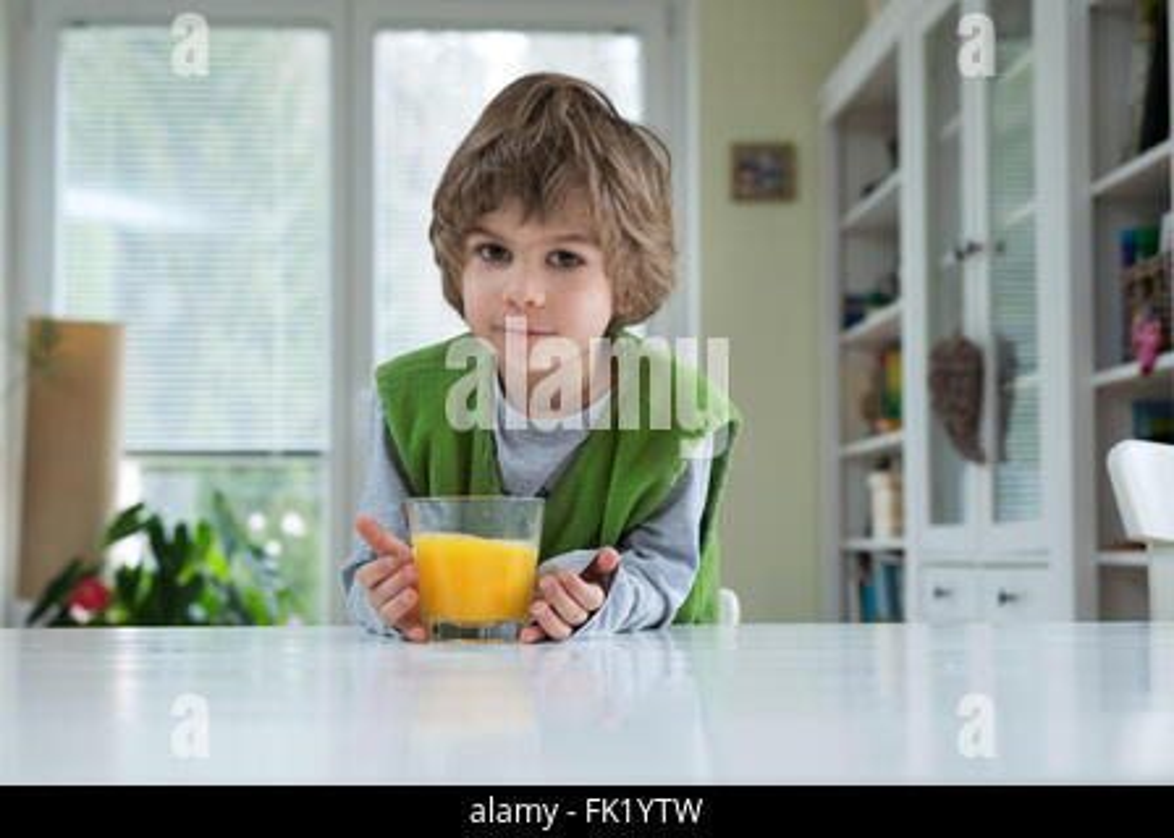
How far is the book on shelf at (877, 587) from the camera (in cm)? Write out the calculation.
Edges: (880, 555), (880, 622)
Real span ≈ 17.1 cm
Apparent span = 622 - 555 = 67 px
Focal length ≈ 1430 px
Distance = focal length * real span / apparent span = 1430 * 17.1 / 67 = 365.0 cm
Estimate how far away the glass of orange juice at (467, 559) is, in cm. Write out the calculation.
Edges: (476, 495), (476, 641)
Real span ≈ 8.0 cm
Apparent span = 641 - 495 = 146 px
Distance = focal length * real span / apparent span = 1430 * 8.0 / 146 = 78.4 cm
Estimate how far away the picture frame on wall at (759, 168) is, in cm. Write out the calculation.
Edges: (729, 171), (797, 171)
Real span ≈ 19.4 cm
Apparent span = 797 - 729 = 68 px
Distance = focal length * real span / apparent span = 1430 * 19.4 / 68 = 408.0 cm
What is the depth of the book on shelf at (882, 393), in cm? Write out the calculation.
Edges: (882, 346), (882, 432)
Real span ≈ 22.0 cm
Apparent span = 432 - 346 = 86 px
Distance = focal length * real span / apparent span = 1430 * 22.0 / 86 = 365.8 cm
